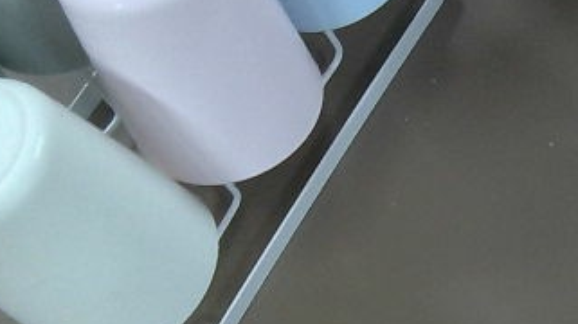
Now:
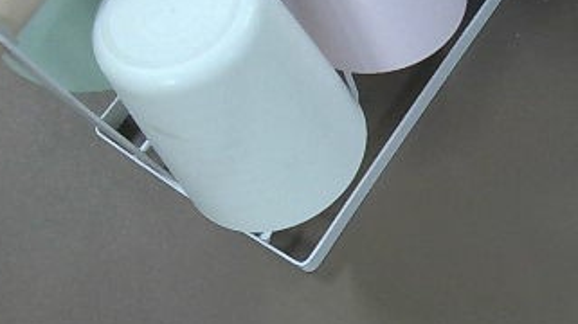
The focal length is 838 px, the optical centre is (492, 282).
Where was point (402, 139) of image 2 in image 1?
[290, 235]
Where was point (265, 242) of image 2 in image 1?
out of view
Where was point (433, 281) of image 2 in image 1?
out of view
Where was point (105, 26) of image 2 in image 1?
out of view
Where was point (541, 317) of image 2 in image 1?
out of view
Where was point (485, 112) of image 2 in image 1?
[375, 203]
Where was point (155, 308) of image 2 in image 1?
out of view
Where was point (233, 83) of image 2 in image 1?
[28, 223]
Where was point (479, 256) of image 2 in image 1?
out of view
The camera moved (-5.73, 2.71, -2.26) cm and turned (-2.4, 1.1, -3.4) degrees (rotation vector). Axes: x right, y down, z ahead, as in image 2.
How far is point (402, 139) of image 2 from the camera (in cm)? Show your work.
Same point in image 1: (290, 235)
Lens distortion: small
With the camera's turn undone = (290, 235) rotated by (2.4, -1.1, 3.4) degrees = (276, 187)
Disparity in x = 276 − 402 = -126 px
Pixels from centre = 276 − 492 = -216 px
Depth = (focal length × move right − pixels from centre × move ahead) / disparity = (838 × (-5.73) − (-216) × (-2.26)) / (-126) = (-4801.74 − 488.16) / (-126) = -5289.9 / (-126) = 42.0 cm
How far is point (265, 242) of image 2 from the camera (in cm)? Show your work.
Same point in image 1: out of view, so can't triangulate
Depth by eye ≈ 40.7 cm
